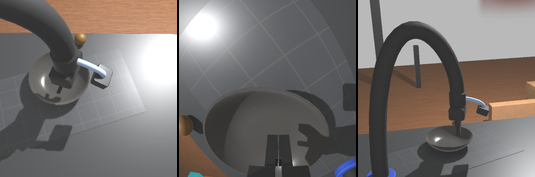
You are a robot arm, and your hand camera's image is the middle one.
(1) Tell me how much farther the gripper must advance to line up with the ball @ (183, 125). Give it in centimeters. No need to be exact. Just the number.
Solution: 3
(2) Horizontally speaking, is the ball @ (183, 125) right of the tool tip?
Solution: No
